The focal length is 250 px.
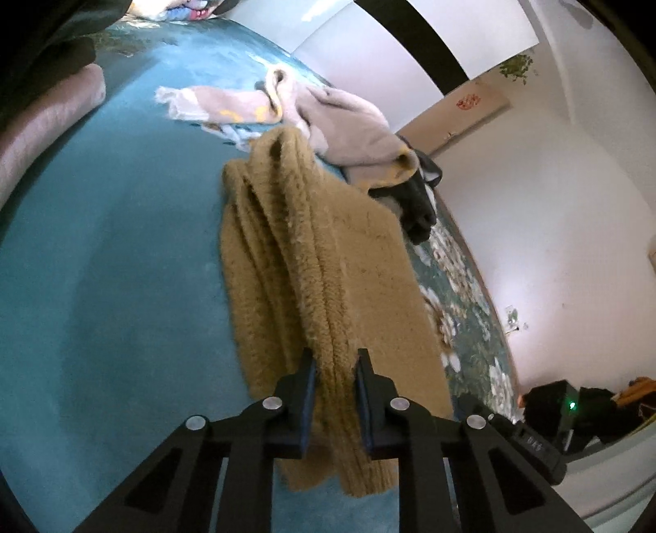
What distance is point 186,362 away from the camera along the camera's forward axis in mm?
129

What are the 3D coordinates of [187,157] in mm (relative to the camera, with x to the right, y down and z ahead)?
(-144, -130, 196)

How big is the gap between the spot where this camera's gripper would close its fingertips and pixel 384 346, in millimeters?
65

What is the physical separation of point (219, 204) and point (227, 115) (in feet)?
0.567

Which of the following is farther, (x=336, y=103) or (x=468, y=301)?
(x=468, y=301)

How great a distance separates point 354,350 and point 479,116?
3366 mm

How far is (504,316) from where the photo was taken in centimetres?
177.5

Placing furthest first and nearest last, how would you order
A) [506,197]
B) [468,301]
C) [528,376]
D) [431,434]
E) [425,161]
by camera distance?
[506,197]
[528,376]
[468,301]
[425,161]
[431,434]

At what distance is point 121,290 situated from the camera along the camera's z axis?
115 mm

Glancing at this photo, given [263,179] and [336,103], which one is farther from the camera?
[336,103]

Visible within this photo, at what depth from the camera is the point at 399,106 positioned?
1459 millimetres

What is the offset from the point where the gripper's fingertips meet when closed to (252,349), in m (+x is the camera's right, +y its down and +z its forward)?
(-0.050, 0.005, 0.023)

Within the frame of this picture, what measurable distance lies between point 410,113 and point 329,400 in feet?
6.785

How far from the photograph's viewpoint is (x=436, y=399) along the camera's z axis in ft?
0.668

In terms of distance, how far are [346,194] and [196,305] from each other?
170mm

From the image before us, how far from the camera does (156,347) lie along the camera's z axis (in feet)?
0.391

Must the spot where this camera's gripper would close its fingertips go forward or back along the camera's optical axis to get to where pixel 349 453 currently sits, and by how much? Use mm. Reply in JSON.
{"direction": "back", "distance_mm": 31}

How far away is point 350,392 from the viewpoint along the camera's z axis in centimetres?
10.8

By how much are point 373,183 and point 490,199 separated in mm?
2283

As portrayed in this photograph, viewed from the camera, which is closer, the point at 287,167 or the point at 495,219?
the point at 287,167

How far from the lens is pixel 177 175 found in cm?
18.1

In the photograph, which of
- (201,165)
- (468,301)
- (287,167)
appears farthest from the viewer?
(468,301)

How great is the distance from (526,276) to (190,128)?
7.689 feet

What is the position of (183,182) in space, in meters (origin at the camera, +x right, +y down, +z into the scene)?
(-0.132, -0.094, 0.182)

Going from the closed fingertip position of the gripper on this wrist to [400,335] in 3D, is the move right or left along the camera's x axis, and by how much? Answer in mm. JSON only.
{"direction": "right", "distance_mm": 58}

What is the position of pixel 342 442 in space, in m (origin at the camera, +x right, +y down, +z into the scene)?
(0.005, 0.072, 0.102)

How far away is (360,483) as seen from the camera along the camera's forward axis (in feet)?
0.310
